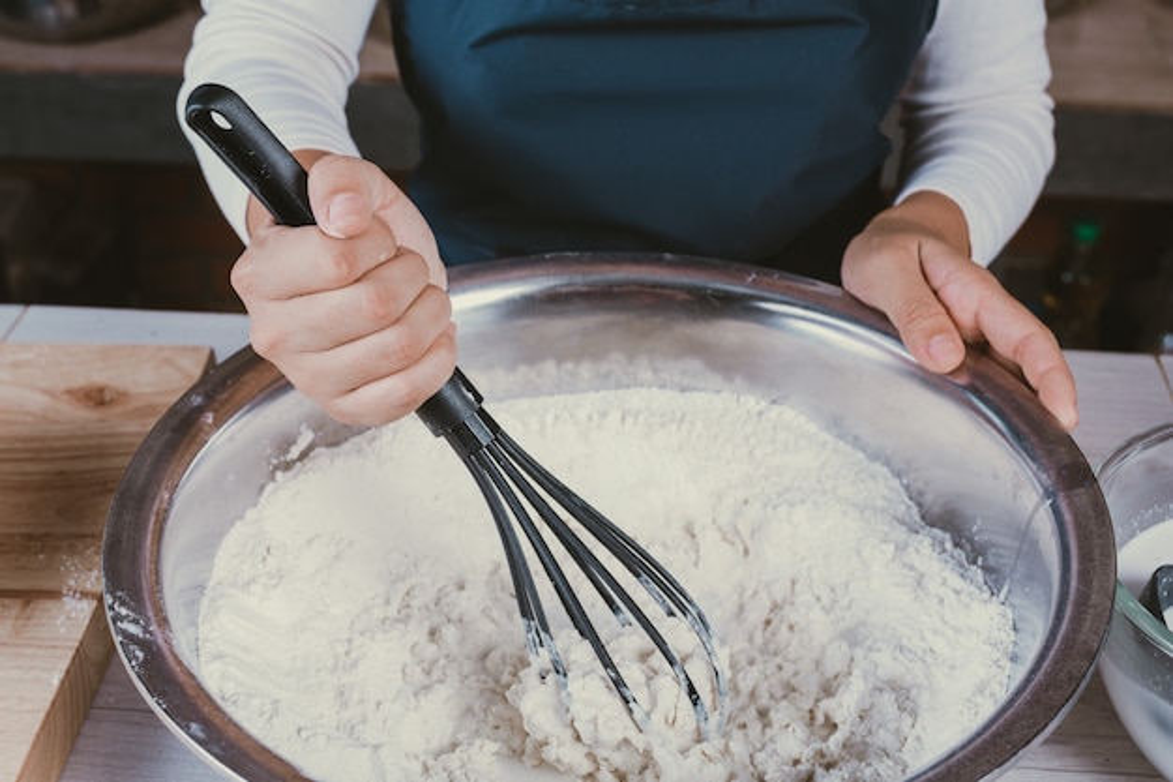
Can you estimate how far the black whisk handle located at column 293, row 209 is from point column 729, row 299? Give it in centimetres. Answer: 20 centimetres.
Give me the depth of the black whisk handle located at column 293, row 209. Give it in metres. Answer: 0.62 metres.
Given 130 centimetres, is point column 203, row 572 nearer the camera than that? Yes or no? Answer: Yes.
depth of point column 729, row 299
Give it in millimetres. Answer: 756 millimetres.
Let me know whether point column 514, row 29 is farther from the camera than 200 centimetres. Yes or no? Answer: No.
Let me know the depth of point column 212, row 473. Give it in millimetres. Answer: 688 millimetres.
